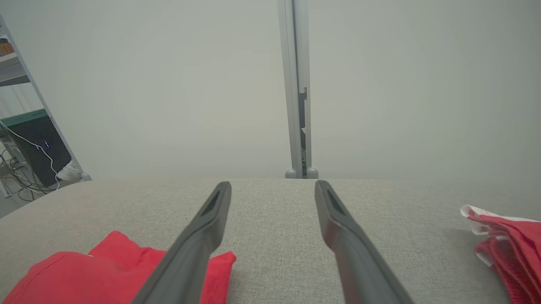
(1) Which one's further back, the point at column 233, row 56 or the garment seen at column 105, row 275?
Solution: The point at column 233, row 56 is the more distant one.
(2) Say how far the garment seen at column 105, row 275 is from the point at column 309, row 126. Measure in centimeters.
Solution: It's about 59.0 centimetres.
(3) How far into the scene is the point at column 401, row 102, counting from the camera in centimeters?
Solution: It's roughly 56.3 centimetres from the lens.
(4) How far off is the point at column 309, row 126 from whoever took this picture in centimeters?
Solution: 65.4 centimetres from the camera.
